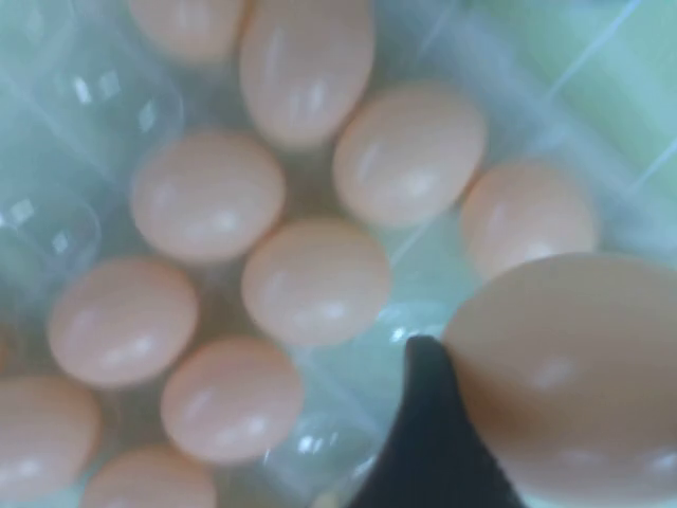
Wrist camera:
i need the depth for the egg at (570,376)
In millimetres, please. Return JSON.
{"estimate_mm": 100}

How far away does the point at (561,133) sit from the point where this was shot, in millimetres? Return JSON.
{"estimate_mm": 233}

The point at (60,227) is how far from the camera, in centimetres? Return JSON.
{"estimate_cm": 25.4}

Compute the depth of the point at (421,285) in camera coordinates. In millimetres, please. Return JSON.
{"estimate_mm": 254}

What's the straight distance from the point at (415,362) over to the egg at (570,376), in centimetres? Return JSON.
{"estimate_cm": 2.4}

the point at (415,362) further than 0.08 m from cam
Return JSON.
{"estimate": true}

